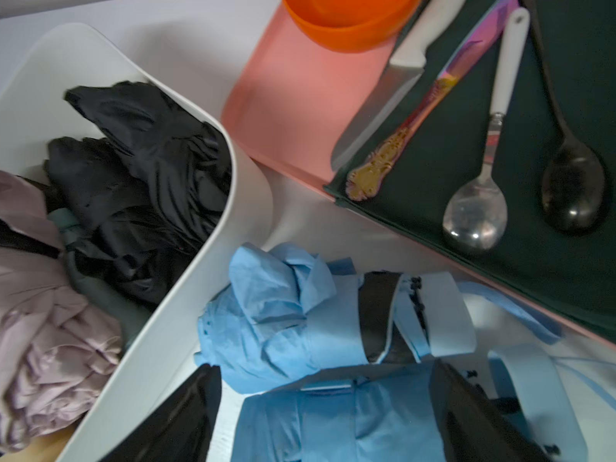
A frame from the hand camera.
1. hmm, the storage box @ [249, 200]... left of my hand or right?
left
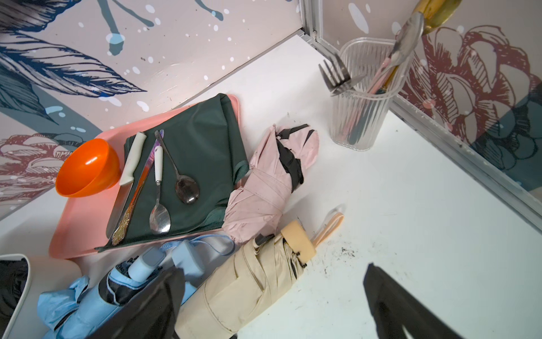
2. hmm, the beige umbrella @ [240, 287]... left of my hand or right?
left
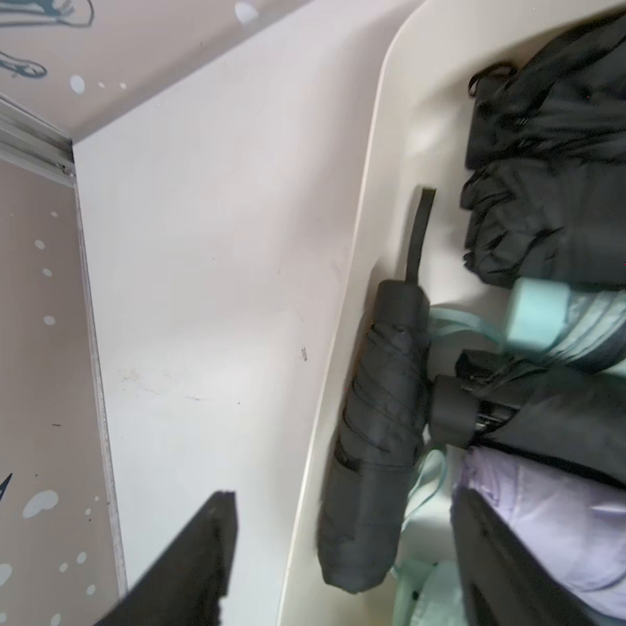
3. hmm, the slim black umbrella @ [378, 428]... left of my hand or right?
right
